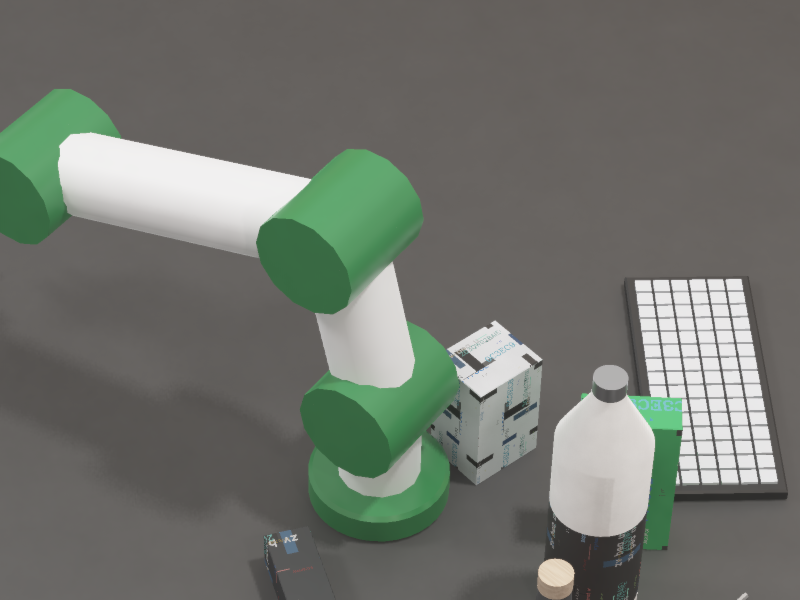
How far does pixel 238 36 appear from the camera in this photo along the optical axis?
3.10 metres

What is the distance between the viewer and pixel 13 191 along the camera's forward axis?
2484mm

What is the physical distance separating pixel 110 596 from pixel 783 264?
2.677 feet

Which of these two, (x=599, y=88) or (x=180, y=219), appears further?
(x=599, y=88)

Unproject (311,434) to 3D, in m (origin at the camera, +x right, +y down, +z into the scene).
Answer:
(-0.083, 0.126, 2.509)

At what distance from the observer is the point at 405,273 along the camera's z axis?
281.8cm

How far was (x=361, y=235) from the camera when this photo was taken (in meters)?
2.34

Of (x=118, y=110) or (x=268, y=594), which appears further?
(x=118, y=110)

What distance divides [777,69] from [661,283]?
1.329ft

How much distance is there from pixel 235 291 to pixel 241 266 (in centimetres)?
3.8

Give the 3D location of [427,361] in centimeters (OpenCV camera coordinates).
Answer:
(2.5, 5.7, 248.7)

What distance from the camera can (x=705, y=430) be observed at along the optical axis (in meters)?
2.64

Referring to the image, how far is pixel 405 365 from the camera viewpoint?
246.0 cm

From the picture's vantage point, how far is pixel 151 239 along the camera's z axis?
2850 millimetres

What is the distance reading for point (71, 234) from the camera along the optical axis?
285.3 centimetres

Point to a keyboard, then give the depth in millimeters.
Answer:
[713, 381], 2689 millimeters

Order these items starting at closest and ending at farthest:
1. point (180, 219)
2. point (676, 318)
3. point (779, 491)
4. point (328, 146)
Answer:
point (180, 219)
point (779, 491)
point (676, 318)
point (328, 146)

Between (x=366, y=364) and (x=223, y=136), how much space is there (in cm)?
60.8
